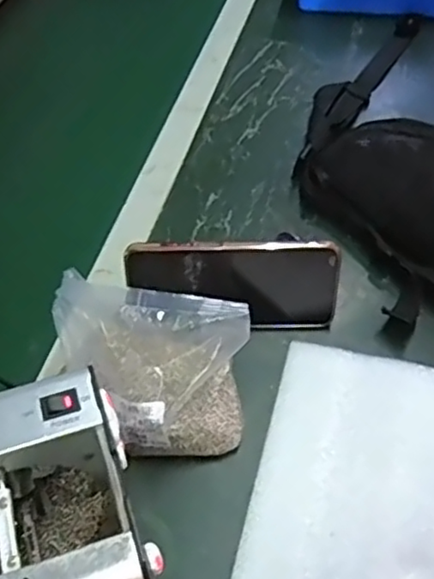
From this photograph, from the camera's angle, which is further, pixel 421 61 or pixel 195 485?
pixel 421 61

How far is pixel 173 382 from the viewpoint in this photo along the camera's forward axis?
47.7cm

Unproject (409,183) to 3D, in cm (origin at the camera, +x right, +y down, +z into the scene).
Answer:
(16.9, -9.3, 56.9)

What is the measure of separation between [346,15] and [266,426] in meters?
0.613

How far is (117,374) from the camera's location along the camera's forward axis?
0.466 metres

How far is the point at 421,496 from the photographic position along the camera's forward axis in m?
0.456

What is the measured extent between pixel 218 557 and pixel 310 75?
0.570m

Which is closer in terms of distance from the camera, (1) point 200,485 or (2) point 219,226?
(1) point 200,485

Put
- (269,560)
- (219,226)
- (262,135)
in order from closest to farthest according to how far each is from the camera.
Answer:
(269,560), (219,226), (262,135)

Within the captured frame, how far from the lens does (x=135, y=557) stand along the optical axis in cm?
30.0

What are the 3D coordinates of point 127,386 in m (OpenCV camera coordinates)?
(-0.066, 0.072, 0.472)

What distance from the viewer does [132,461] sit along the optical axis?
48.0 cm

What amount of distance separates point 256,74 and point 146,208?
260 mm

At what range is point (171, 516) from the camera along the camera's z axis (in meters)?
0.453

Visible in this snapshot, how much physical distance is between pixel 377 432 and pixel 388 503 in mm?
52

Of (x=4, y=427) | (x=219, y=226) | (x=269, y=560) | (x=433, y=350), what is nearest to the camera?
(x=4, y=427)

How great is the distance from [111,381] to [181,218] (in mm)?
228

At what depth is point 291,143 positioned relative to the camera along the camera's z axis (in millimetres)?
710

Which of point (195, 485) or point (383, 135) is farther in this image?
point (383, 135)

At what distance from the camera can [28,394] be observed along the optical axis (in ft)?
1.160

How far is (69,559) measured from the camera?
0.297 meters

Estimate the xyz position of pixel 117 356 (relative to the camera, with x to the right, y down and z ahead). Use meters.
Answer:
(-0.077, 0.052, 0.493)

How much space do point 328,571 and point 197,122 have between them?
0.491 m
